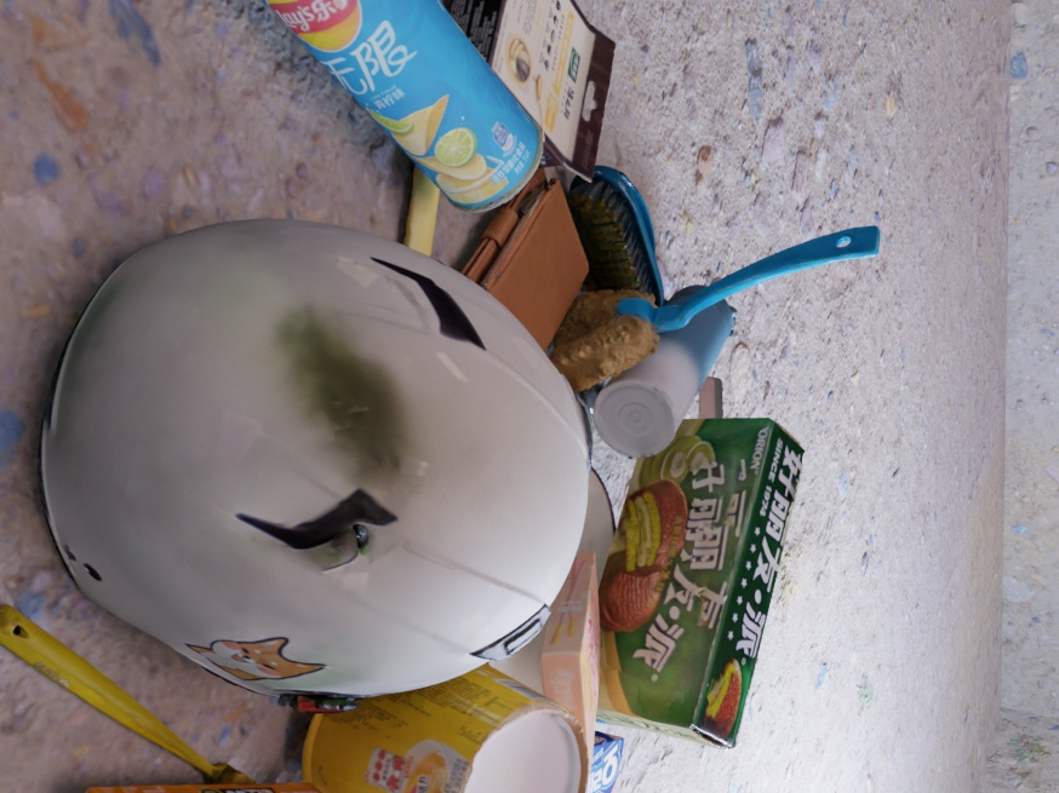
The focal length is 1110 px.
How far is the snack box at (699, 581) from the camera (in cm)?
83.4
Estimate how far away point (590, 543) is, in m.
0.789
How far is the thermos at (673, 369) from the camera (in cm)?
89.4
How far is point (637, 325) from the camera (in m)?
0.733
